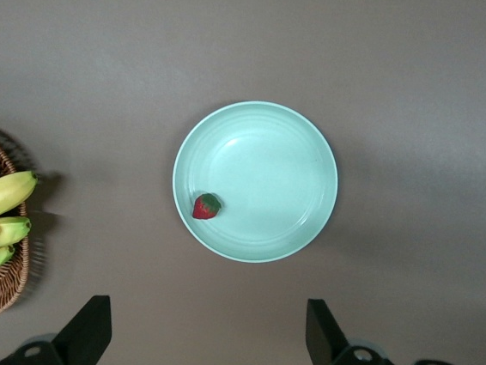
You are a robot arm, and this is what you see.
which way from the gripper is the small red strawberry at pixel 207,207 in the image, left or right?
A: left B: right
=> A
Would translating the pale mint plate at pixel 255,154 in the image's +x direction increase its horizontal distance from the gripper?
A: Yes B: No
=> A
